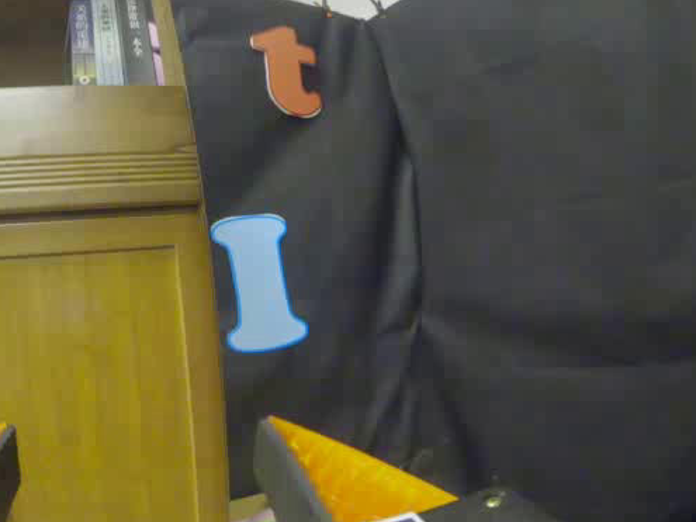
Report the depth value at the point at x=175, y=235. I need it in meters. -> ~0.400 m
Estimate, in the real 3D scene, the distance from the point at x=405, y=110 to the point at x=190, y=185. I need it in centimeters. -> ~92.2 cm
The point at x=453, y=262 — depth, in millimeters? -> ~1090 mm
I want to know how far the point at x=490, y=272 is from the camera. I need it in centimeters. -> ~102.7 cm
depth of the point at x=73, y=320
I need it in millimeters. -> ~336 mm
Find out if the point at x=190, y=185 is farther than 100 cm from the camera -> No
